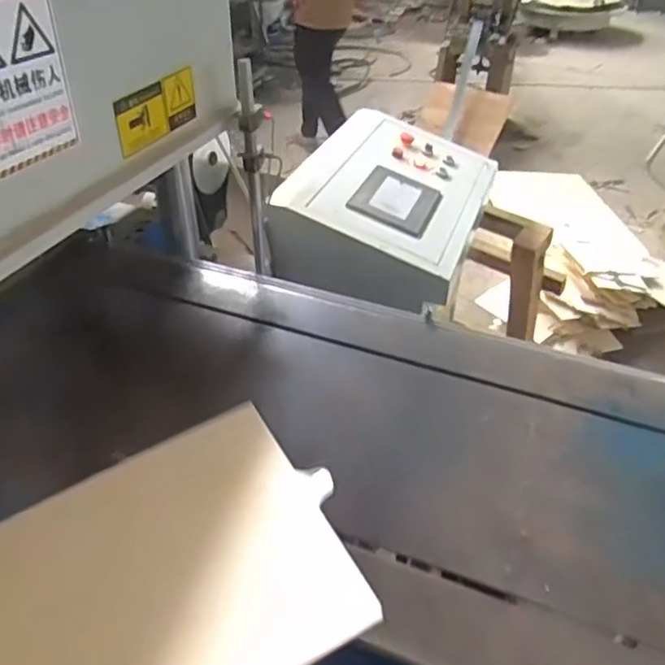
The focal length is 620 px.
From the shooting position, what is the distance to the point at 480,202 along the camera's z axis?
1.52m

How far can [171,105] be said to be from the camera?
0.92 metres

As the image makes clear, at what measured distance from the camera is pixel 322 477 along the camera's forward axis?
0.55 meters

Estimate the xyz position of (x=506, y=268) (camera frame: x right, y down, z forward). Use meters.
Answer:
(0.523, -0.191, 1.865)

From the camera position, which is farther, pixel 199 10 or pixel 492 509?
pixel 199 10

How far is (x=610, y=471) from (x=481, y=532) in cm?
18.1

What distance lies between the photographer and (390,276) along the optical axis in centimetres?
127.3

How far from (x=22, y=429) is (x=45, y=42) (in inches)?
18.33

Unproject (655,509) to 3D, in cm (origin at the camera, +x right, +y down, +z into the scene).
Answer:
(36.2, 19.8, 69.8)

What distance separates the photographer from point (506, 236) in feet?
5.77

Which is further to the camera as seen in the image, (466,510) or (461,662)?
(466,510)

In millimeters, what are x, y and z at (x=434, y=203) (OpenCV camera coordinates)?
(233, -295, 1424)

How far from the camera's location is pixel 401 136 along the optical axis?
1620 mm

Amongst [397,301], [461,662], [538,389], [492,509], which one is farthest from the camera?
[397,301]

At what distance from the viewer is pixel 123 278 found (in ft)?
3.27

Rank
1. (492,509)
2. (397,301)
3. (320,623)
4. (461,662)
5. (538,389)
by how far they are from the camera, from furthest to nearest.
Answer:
(397,301), (538,389), (492,509), (461,662), (320,623)

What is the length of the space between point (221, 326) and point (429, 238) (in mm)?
549

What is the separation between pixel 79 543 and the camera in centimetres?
52.9

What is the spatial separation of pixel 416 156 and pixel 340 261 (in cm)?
46.4

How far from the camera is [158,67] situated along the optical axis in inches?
37.48

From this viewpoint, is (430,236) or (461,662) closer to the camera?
(461,662)

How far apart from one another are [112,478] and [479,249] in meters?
1.53

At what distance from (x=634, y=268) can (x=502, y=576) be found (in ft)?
7.85
